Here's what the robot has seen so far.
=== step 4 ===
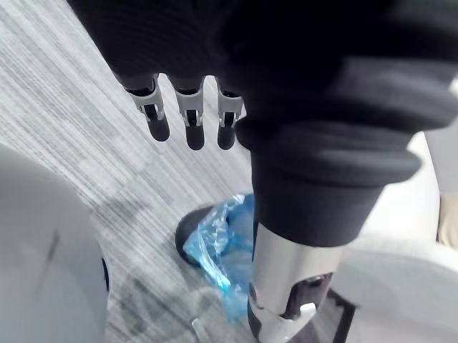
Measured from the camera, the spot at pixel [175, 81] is 8.5 cm away.
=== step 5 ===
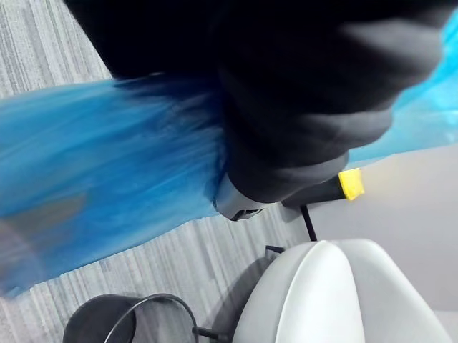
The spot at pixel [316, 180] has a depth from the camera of 9.2 cm.
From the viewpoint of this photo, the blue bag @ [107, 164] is 9.0 cm away.
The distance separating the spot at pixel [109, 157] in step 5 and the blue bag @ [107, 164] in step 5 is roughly 0.3 cm.
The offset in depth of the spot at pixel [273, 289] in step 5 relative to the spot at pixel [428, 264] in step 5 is -57.5 cm.
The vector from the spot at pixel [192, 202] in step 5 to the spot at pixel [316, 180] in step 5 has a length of 6.9 cm.
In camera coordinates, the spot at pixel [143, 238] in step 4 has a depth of 54.9 cm.
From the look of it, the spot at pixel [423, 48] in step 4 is 3.9 cm from the camera.
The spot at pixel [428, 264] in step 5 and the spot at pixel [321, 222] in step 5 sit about 65.0 cm from each other.
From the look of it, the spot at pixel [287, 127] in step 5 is 6.2 cm from the camera.
